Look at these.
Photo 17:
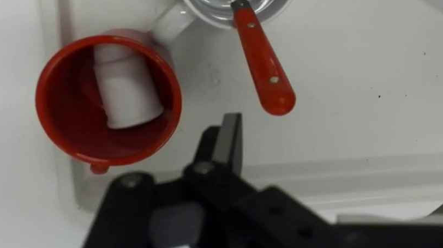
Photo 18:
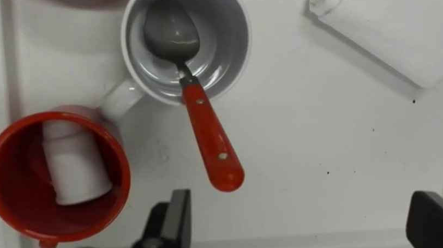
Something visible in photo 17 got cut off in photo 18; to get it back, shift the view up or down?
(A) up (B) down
(B) down
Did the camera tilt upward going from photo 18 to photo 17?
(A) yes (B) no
(B) no
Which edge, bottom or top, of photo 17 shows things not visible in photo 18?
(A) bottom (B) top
(A) bottom
